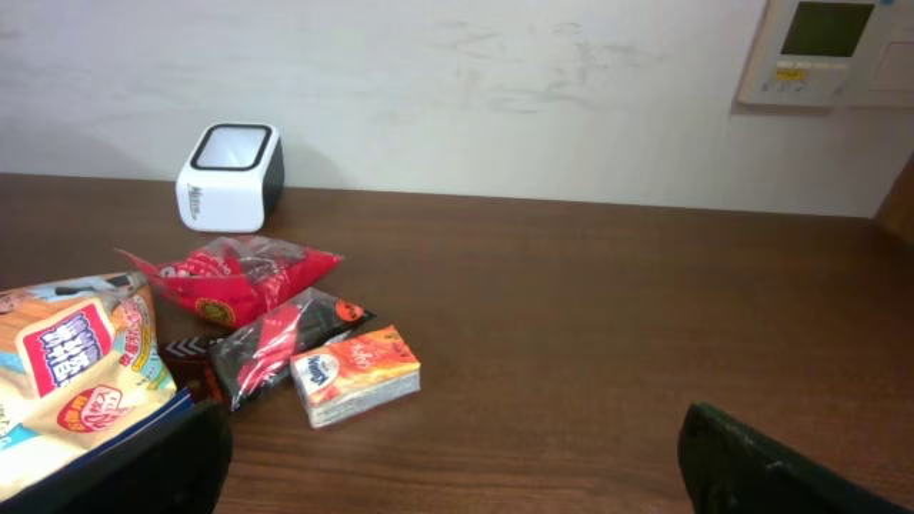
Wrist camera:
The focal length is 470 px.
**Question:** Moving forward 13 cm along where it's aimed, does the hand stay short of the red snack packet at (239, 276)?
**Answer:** yes

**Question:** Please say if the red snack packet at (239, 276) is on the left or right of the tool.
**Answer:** left

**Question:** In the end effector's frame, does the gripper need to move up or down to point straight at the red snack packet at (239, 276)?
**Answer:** down

